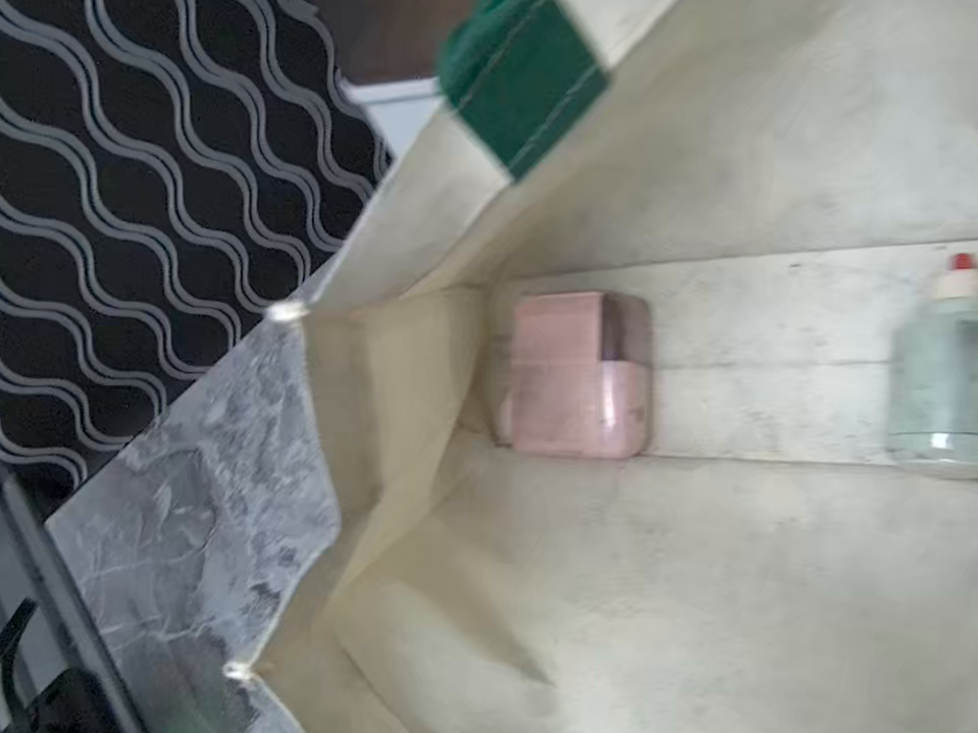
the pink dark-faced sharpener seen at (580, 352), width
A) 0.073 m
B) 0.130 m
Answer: A
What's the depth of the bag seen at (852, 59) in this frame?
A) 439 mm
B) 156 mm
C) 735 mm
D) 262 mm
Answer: D
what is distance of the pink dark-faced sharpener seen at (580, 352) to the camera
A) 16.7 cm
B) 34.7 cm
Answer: B
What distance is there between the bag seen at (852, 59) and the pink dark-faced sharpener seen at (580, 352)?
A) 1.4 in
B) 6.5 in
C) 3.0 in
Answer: B
